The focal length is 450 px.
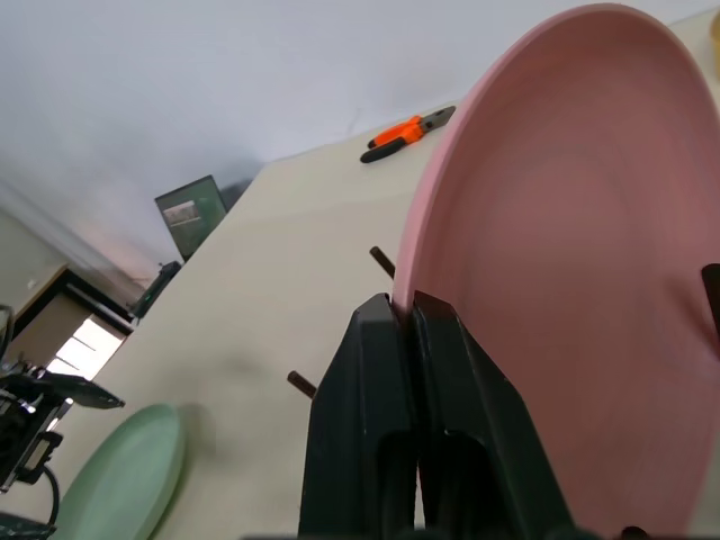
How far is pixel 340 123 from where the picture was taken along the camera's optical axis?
0.747 metres

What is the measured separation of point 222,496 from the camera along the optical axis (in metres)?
0.373

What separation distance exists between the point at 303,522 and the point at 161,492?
40.3 centimetres

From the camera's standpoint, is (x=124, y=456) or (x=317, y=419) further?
(x=124, y=456)

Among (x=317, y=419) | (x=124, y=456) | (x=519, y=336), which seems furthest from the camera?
(x=124, y=456)

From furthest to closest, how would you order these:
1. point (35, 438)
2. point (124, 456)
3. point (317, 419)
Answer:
point (124, 456) → point (35, 438) → point (317, 419)

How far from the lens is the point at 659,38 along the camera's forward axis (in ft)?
0.443

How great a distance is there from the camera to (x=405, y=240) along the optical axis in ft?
0.294

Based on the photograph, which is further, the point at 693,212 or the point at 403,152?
the point at 403,152

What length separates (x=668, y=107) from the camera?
159 mm

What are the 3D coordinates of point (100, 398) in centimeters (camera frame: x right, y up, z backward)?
(-20.5, -10.3, -35.7)

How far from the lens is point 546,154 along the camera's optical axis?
14.1 centimetres

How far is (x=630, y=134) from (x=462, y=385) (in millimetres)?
141

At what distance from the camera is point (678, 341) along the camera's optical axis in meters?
0.174

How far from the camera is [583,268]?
155 mm

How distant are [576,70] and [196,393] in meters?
0.479

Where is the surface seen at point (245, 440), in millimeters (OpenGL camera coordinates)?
(-97, -152, -399)

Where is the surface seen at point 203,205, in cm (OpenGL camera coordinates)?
(-34.3, 15.0, -100.8)

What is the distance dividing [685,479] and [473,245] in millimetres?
118

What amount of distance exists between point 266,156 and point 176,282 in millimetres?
314

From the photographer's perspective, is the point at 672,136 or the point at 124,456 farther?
the point at 124,456

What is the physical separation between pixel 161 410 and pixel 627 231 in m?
0.474

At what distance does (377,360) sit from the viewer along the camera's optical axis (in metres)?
0.072
